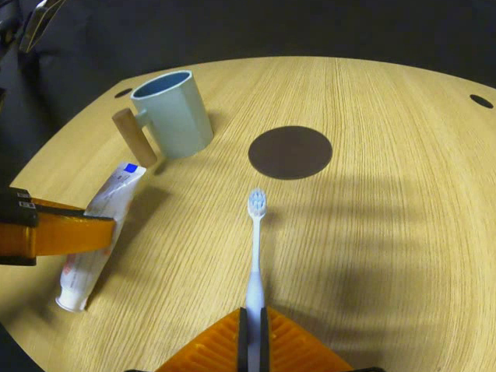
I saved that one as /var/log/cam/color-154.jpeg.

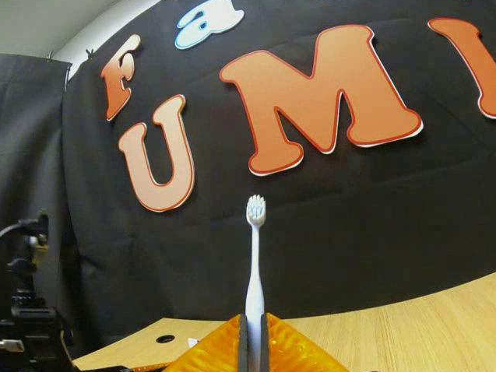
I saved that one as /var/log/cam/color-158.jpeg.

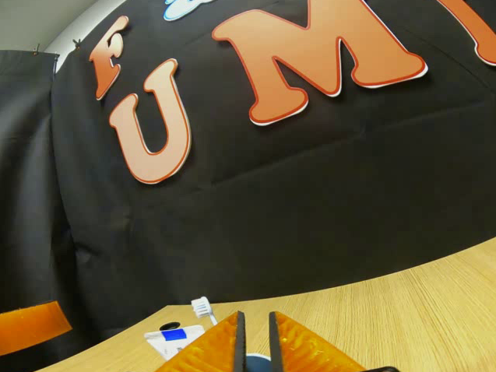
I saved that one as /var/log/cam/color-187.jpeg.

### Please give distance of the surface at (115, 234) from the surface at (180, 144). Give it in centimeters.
41.3 cm.

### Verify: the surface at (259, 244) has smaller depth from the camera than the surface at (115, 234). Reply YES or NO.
YES.

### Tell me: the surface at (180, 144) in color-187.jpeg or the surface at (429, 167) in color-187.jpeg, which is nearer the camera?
The surface at (429, 167) in color-187.jpeg.

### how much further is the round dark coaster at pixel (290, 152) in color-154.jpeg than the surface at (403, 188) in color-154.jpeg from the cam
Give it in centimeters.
5.8 cm.

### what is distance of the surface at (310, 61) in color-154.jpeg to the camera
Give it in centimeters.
49.3 cm.

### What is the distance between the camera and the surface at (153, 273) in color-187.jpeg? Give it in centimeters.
67.3 cm.

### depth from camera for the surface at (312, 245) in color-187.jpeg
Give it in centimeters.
47.8 cm.

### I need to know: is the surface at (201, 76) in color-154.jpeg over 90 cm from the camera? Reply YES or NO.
NO.

